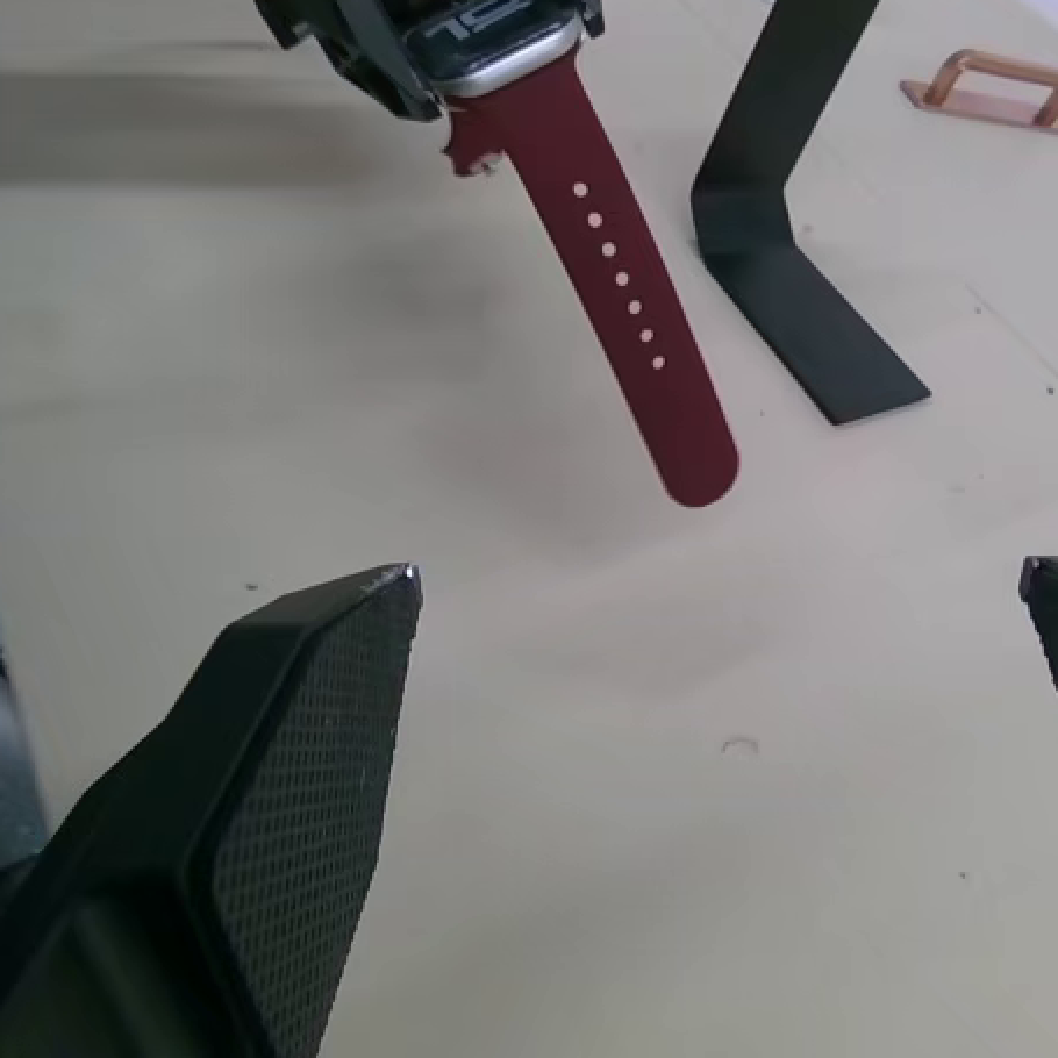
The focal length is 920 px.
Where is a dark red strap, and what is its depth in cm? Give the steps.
Position in the image: (540, 117)
Edges: (504, 88), (683, 502)
Size in the image = sqrt((683 - 504)^2 + (502 - 88)^2) = 451 px
Actual size: about 9.7 cm
Distance = focal length * actual size / size in the image = 920 * 9.7 / 451 = 19.8 cm
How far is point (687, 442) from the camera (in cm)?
21.0
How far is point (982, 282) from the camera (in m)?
0.424
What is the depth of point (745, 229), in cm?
37.6
